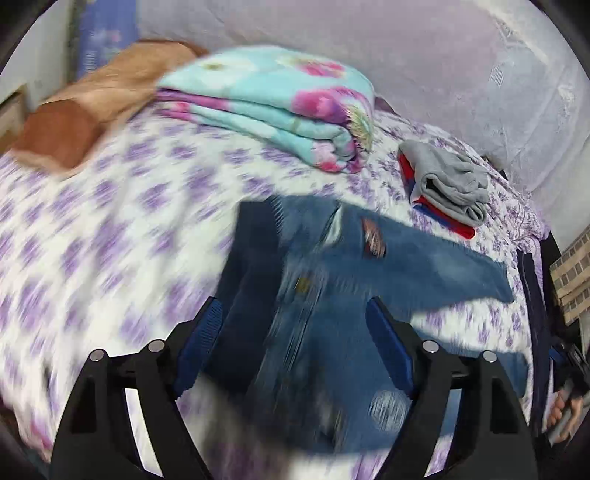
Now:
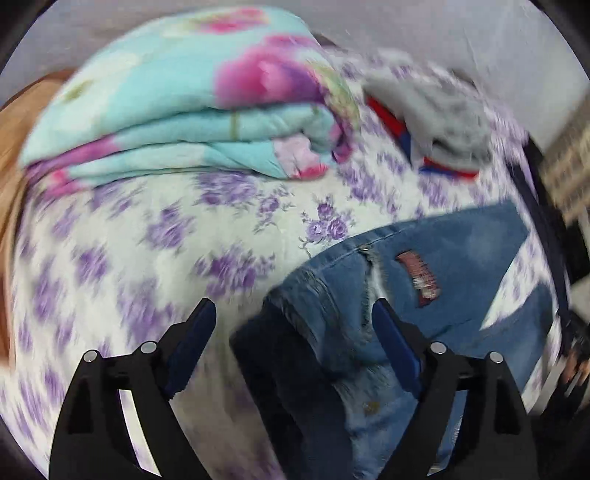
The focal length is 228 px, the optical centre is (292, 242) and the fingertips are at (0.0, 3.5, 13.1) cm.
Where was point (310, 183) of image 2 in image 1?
[326, 174]
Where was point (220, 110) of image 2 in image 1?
[291, 113]
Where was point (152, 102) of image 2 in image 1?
[257, 93]
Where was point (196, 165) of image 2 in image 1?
[266, 138]
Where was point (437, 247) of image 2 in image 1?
[400, 234]
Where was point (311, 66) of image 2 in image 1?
[348, 105]
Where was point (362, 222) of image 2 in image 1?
[348, 202]
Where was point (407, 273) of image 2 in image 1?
[362, 227]
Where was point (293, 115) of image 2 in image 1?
[328, 129]
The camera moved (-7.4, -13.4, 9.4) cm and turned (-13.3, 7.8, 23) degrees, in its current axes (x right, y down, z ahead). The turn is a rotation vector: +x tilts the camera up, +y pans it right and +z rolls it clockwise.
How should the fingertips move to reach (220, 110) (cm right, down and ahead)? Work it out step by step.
In image 1: (291, 113)
Lens distortion: too large to triangulate
Depth by eye ≈ 16.9 cm
Right of the camera ≈ -6.4 cm
Down from the camera ≈ -11.6 cm
From the fingertips = (right, down, depth) - fingertips = (-6.4, -11.6, 16.9) - (0.0, 3.5, 13.1) = (-6.4, -15.1, 3.8) cm
Between the fingers? no
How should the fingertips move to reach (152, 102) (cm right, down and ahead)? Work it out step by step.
In image 1: (257, 93)
Lens distortion: too large to triangulate
Depth by eye ≈ 14.2 cm
Right of the camera ≈ -12.2 cm
Down from the camera ≈ -12.2 cm
From the fingertips = (right, down, depth) - fingertips = (-12.2, -12.2, 14.2) - (0.0, 3.5, 13.1) = (-12.2, -15.7, 1.1) cm
Between the fingers? no
